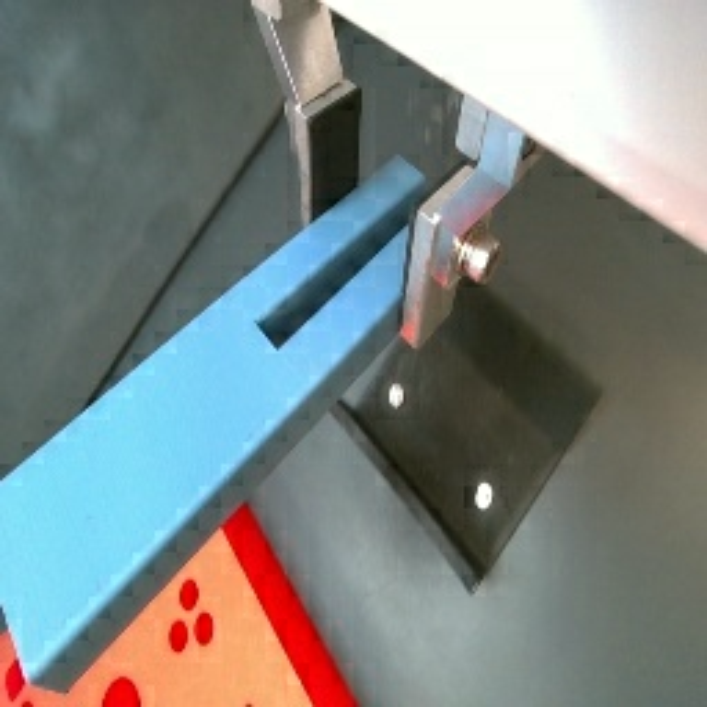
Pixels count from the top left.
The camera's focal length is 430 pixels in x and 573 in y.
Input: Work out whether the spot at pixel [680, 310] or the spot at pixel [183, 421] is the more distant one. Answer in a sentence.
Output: That's the spot at pixel [680, 310].
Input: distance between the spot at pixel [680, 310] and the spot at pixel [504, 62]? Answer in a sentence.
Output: That's roughly 26.5 cm.
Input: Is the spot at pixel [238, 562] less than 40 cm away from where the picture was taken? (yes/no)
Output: yes
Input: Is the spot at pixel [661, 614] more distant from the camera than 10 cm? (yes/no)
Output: yes
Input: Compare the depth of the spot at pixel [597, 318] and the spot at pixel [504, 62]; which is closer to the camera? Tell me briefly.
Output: Should be the spot at pixel [504, 62].
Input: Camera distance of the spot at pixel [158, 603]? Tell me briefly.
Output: 28.7 cm, roughly.
